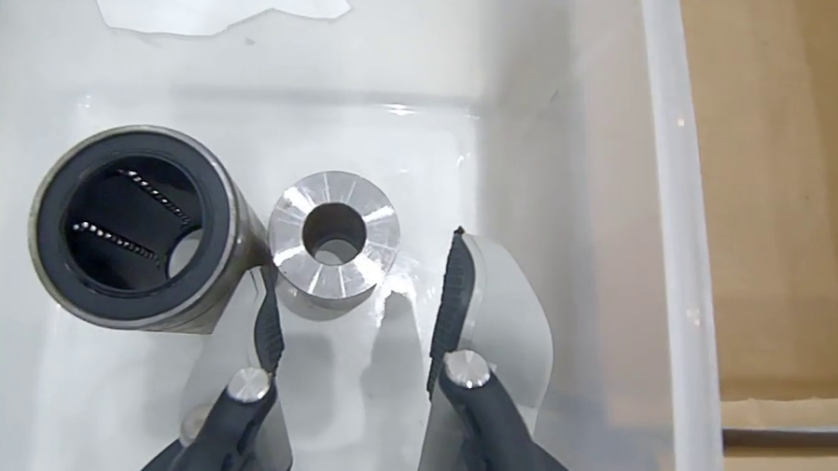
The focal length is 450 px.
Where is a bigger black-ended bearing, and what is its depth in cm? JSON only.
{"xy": [143, 232], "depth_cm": 14.3}
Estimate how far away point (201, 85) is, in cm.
18.2
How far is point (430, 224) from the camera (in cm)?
18.4
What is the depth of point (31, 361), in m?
0.166
